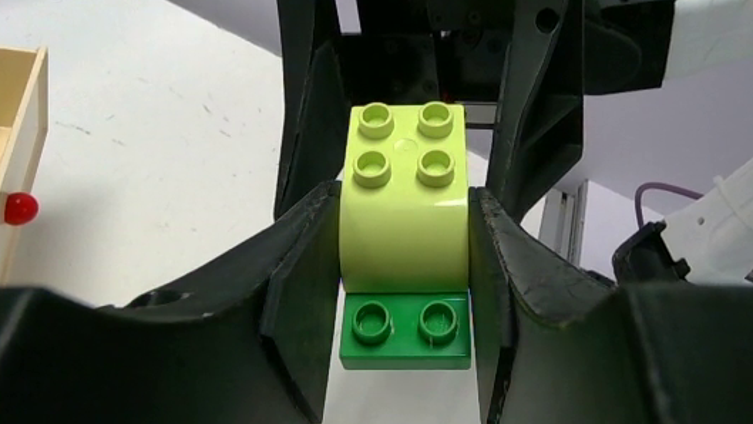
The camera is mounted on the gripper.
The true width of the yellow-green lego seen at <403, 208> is 3.1 centimeters.
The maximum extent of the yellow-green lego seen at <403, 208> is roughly 5.0 centimeters.
